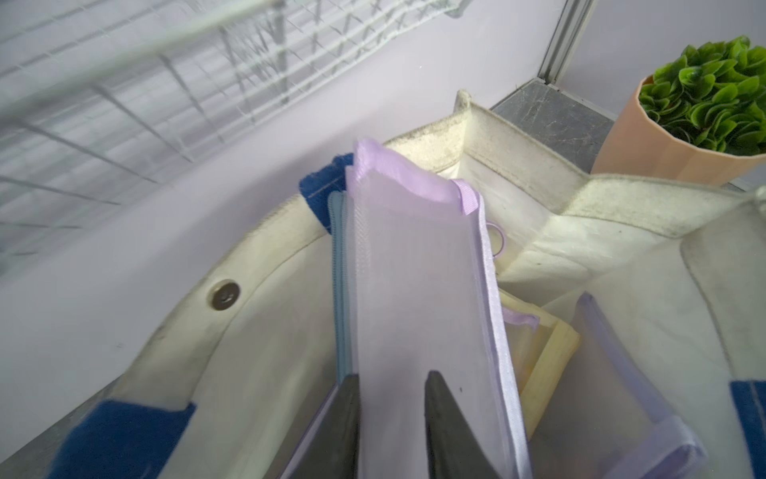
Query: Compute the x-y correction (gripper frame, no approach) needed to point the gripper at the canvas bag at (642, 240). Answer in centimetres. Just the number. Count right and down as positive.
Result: (13.6, -2.2)
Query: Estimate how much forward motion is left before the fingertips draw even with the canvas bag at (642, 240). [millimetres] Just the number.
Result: 62
